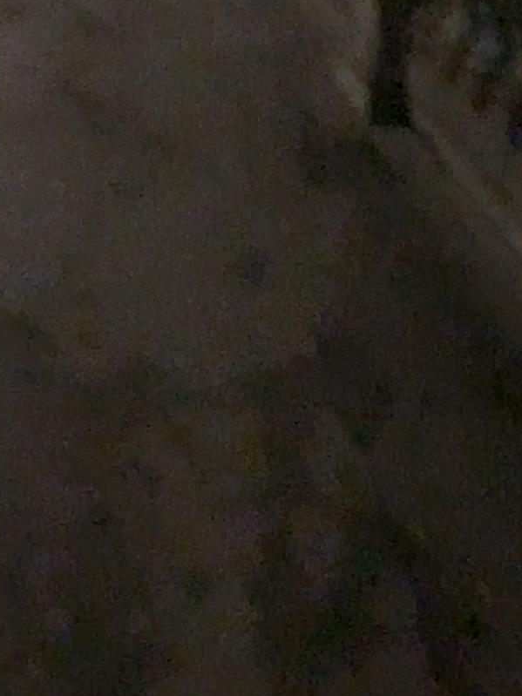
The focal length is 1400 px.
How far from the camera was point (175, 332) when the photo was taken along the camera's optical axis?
278 centimetres

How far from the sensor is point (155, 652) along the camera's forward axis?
1946 mm

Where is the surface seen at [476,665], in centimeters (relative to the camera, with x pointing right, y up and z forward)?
(28, -41, 189)

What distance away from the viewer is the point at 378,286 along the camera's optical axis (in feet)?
9.53

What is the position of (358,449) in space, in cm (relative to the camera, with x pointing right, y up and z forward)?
(16, -17, 236)

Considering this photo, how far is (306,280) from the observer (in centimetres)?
296

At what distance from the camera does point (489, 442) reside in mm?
2352

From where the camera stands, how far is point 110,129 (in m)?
3.96

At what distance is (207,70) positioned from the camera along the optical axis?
14.4 ft

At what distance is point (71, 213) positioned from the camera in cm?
340

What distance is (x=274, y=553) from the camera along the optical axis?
212 centimetres
